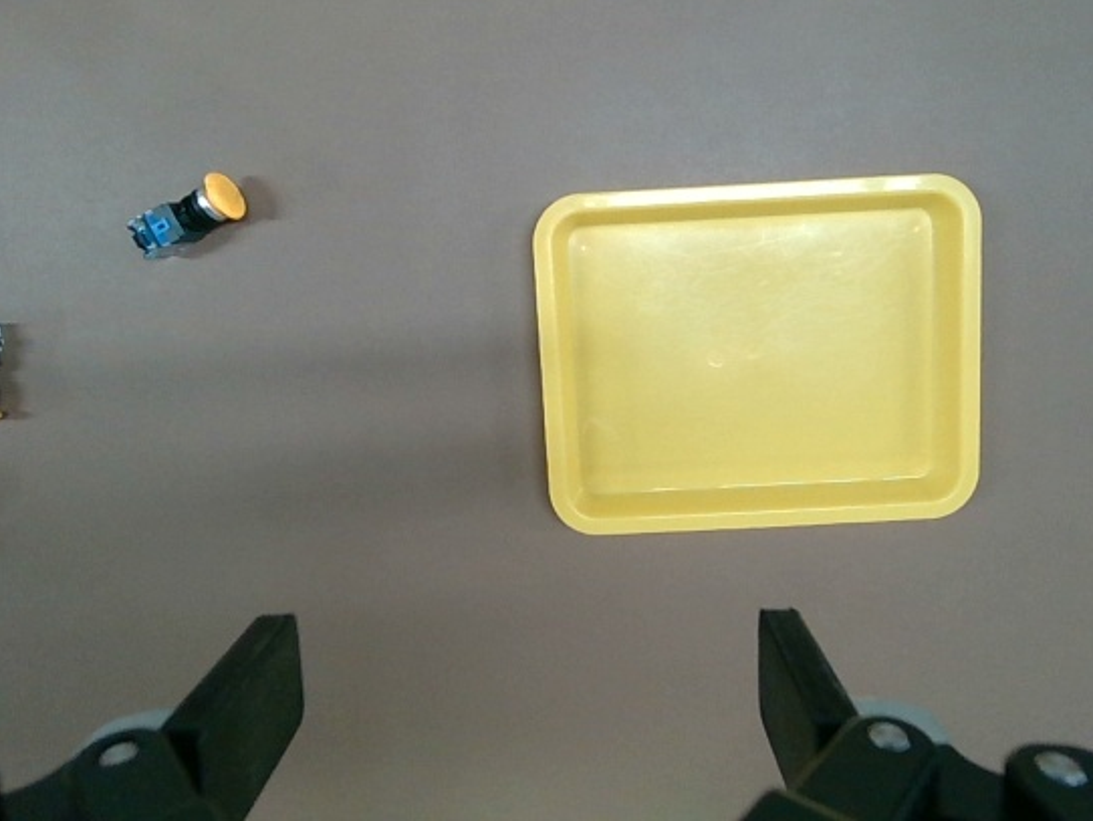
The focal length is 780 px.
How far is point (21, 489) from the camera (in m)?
0.649
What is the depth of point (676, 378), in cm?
62.3
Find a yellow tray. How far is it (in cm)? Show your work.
Location: (763, 347)
Opposite edges: (543, 367), (980, 342)
Size in the image = √((980 - 543)² + (367 - 342)²) = 438 px
True size ≈ 33.6 cm
Depth = focal length · true size / size in the image = 780 · 33.6 / 438 = 59.8 cm
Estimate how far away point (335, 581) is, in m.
0.652
